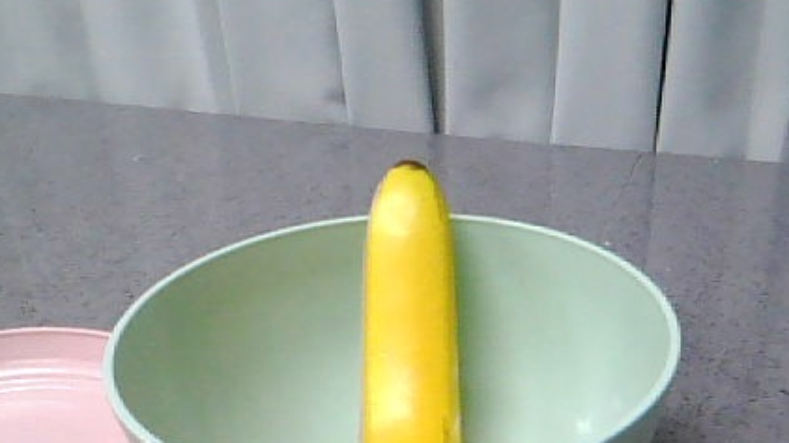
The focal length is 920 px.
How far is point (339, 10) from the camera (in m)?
0.803
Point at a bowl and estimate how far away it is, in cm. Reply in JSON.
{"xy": [234, 359], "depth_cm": 38.7}
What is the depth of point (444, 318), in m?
0.373
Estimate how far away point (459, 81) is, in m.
0.812
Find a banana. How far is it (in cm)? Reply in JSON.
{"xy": [408, 374], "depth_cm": 35.6}
